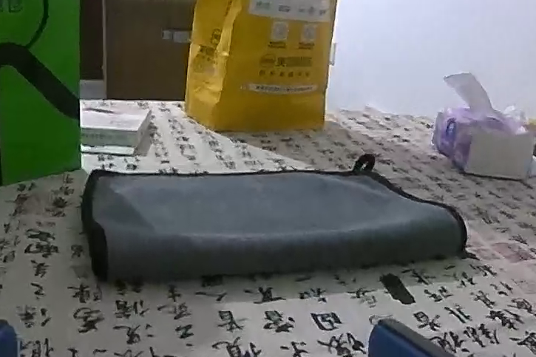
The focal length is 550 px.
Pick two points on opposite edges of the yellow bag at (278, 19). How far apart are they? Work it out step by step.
Actual span ≈ 19.1 cm
Edge pixels: (195, 10), (333, 25)
Apparent span = sqrt((333 - 195)^2 + (25 - 10)^2) = 139 px
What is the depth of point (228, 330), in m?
0.313
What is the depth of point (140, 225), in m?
0.400
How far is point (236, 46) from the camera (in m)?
0.687
